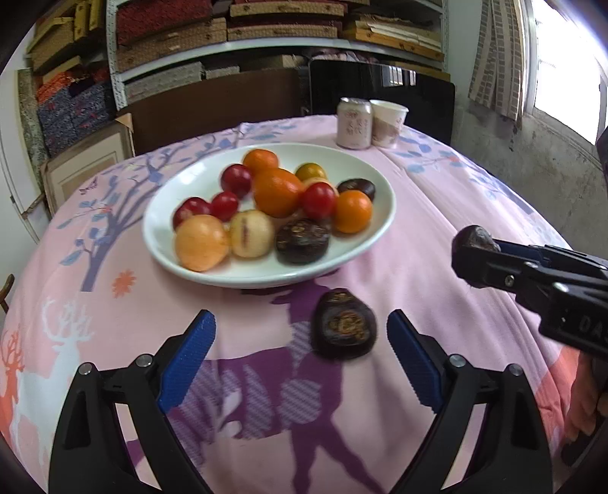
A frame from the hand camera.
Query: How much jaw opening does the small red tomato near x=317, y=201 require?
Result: 2.9 cm
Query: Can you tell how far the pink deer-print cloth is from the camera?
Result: 11.0 cm
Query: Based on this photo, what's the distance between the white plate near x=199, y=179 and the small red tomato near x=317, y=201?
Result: 18.4 cm
